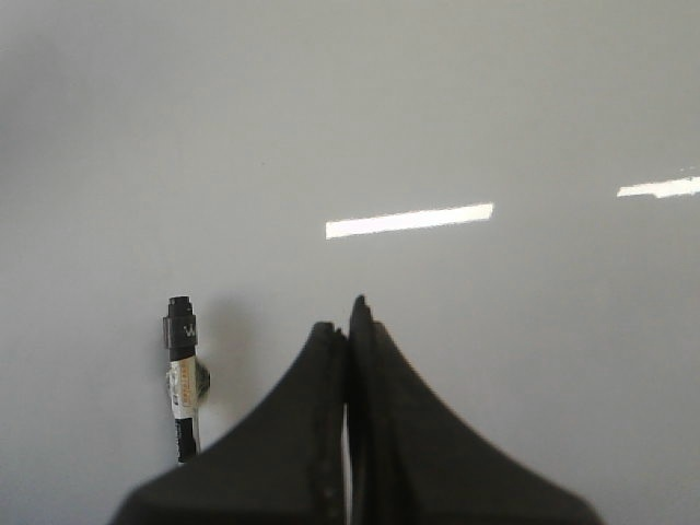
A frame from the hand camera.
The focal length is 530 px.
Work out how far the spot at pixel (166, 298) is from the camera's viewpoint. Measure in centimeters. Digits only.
38.9
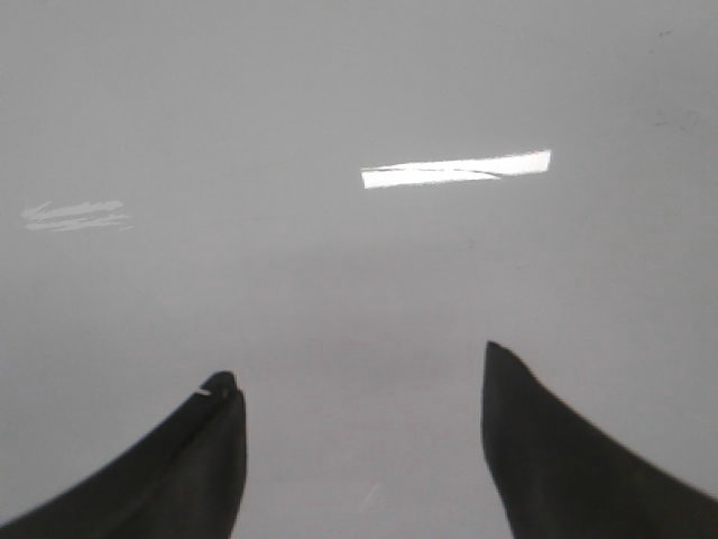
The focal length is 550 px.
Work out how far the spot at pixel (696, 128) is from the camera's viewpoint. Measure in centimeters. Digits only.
36.8
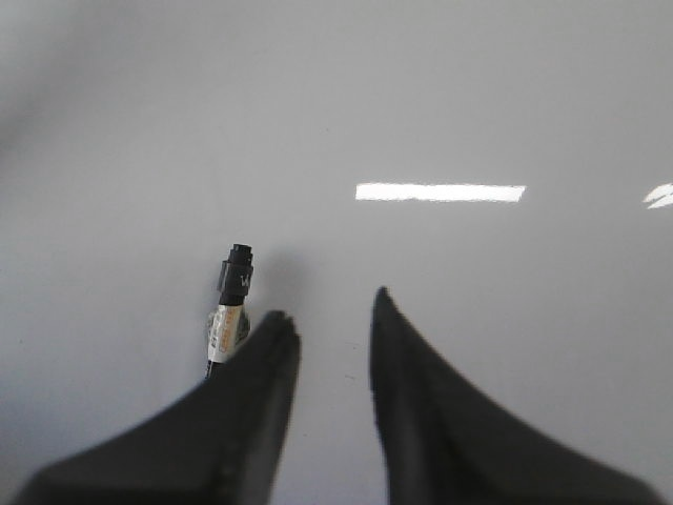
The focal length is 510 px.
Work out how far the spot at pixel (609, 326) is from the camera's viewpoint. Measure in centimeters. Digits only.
38.5
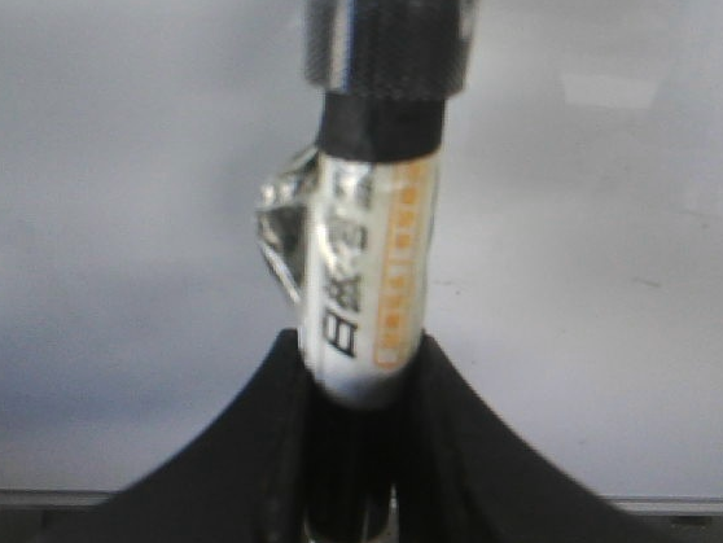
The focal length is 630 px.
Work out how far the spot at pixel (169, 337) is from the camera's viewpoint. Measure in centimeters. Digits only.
17.2
